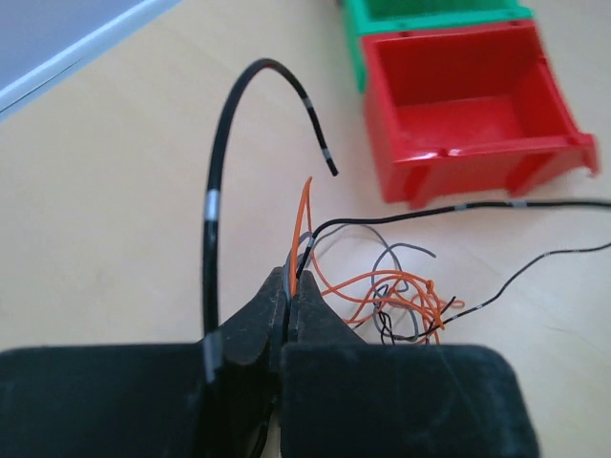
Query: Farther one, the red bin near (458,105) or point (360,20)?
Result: red bin near (458,105)
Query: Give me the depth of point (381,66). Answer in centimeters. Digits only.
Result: 30.0
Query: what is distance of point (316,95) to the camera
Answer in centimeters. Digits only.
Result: 36.3
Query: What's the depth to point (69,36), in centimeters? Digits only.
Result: 38.7
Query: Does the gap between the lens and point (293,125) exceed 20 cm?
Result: Yes.
